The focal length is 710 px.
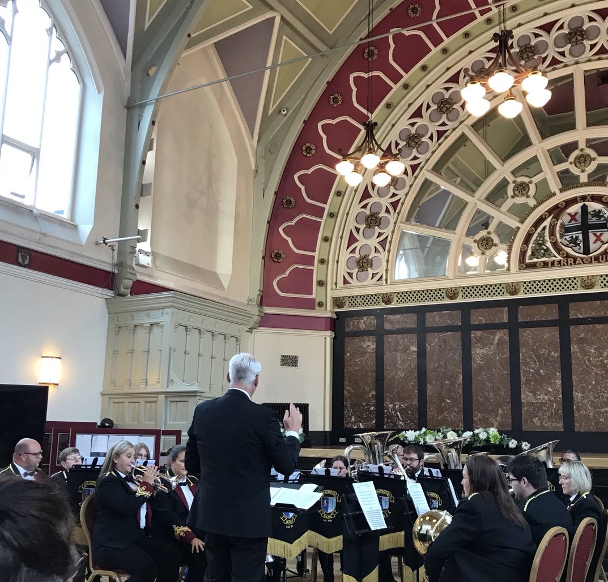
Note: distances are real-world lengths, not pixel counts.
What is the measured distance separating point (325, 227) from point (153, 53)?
14.8ft

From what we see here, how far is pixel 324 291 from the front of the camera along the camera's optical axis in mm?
13433

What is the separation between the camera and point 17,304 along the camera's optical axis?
355 inches

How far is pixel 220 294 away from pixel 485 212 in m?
4.89

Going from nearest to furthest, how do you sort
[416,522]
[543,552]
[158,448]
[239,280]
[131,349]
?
1. [543,552]
2. [416,522]
3. [158,448]
4. [131,349]
5. [239,280]

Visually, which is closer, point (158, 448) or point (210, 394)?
point (158, 448)

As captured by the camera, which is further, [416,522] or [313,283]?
[313,283]

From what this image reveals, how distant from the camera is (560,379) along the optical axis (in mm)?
11383

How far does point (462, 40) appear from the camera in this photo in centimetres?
1256

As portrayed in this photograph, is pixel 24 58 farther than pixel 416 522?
Yes

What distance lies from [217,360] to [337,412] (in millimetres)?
2953

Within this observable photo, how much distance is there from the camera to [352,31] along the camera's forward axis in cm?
1333

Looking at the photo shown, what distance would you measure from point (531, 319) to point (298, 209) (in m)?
4.77

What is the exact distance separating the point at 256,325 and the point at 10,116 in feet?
18.4

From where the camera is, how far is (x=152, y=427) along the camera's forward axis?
9.81 m

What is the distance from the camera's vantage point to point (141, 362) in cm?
1018

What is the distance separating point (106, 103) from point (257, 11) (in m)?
3.17

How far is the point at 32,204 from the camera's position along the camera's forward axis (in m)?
9.55

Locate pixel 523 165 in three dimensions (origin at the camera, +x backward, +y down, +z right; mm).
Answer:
(-12308, -2196, 3828)

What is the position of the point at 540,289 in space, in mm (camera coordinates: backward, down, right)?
(-11757, -34, 3919)

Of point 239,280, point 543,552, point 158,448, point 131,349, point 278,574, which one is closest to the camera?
point 543,552

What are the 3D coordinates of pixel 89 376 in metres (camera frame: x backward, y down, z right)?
(-10.10, 1.22, -3.05)

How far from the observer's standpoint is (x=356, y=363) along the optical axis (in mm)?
13105
